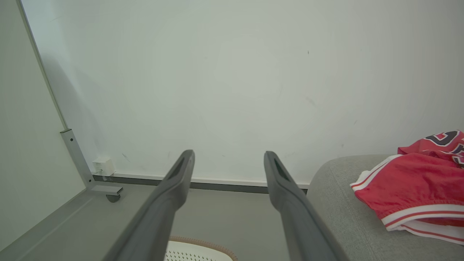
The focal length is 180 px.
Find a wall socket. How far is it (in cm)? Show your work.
Position in the image: (103, 166)
Edges: (100, 157), (107, 176)
Size in the image = sqrt((107 - 100)**2 + (176 - 157)**2) = 20 px
Real size ~ 11.1 cm
Depth = focal length * real size / size in the image = 180 * 11.1 / 20 = 99.9 cm
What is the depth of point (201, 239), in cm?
66.0
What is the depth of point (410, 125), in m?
0.599
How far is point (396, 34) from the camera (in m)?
0.504
